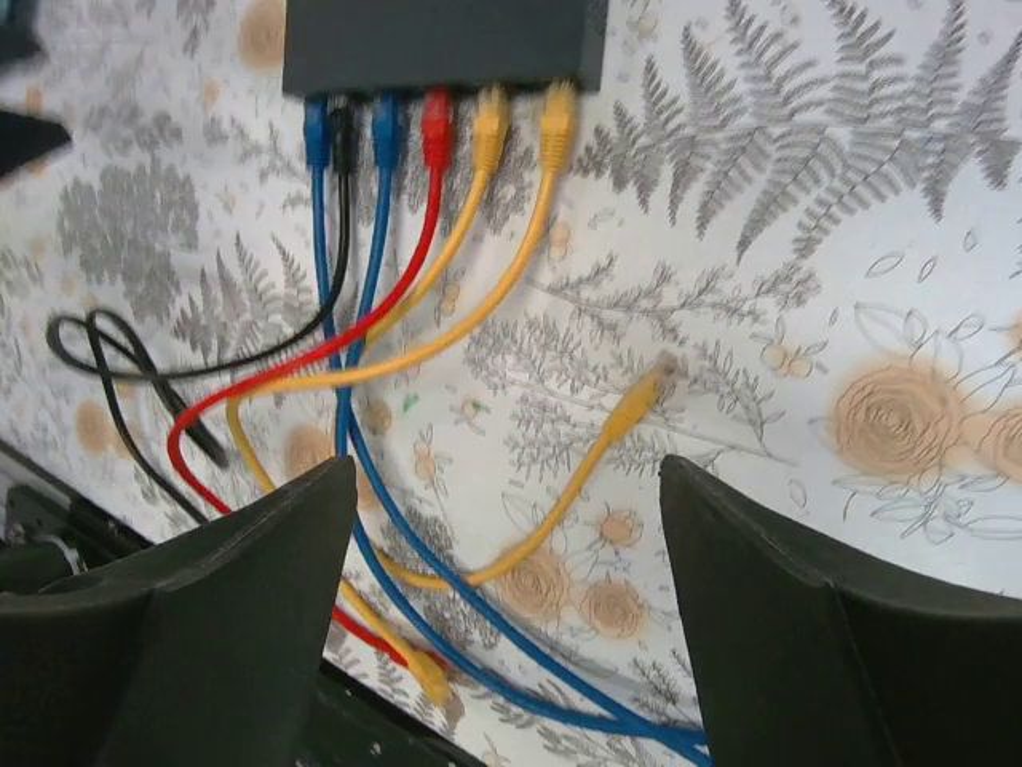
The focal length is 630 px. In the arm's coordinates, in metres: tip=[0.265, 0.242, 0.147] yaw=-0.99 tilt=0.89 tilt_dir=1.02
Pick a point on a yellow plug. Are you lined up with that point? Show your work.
Yellow plug: pixel (647, 390)
Where the gripper would land if lowered vertically: (653, 411)
Error right in the image ≈ -0.003 m
Error up in the image ≈ 0.009 m
Image right, in the arm's axes = (cos(yaw), sin(yaw)) = (cos(-0.99), sin(-0.99)) = (0.549, -0.836)
Image up, in the arm's axes = (-sin(yaw), cos(yaw)) = (0.836, 0.549)
Move = error right × image right + error up × image up = -0.003 × (0.549, -0.836) + 0.009 × (0.836, 0.549) = (0.006, 0.007) m
New position = tip + move = (0.265, 0.242) + (0.006, 0.007) = (0.271, 0.249) m
Length of the move = √(0.006² + 0.007²) = 0.009 m
Lined up (within 0.02 m)? 0.009 < 0.02, so yes
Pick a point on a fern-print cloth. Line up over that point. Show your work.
Fern-print cloth: pixel (789, 208)
Where the gripper would land if lowered vertically: (653, 411)
Error right in the image ≈ 0.050 m
Error up in the image ≈ 0.081 m
Image right, in the arm's axes = (cos(yaw), sin(yaw)) = (cos(-0.99), sin(-0.99)) = (0.549, -0.836)
Image up, in the arm's axes = (-sin(yaw), cos(yaw)) = (0.836, 0.549)
Move = error right × image right + error up × image up = 0.050 × (0.549, -0.836) + 0.081 × (0.836, 0.549) = (0.095, 0.003) m
New position = tip + move = (0.265, 0.242) + (0.095, 0.003) = (0.360, 0.245) m
Length of the move = √(0.095² + 0.003²) = 0.095 m
Lined up already (within 0.02 m)? 0.095 ≥ 0.02, so no
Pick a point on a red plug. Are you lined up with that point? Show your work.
Red plug: pixel (438, 115)
Where the gripper would land if lowered vertically: (653, 411)
Error right in the image ≈ -0.094 m
Error up in the image ≈ 0.130 m
Image right, in the arm's axes = (cos(yaw), sin(yaw)) = (cos(-0.99), sin(-0.99)) = (0.549, -0.836)
Image up, in the arm's axes = (-sin(yaw), cos(yaw)) = (0.836, 0.549)
Move = error right × image right + error up × image up = -0.094 × (0.549, -0.836) + 0.130 × (0.836, 0.549) = (0.057, 0.150) m
New position = tip + move = (0.265, 0.242) + (0.057, 0.150) = (0.322, 0.392) m
Length of the move = √(0.057² + 0.150²) = 0.160 m
Lined up (within 0.02 m)? 0.160 ≥ 0.02, so no
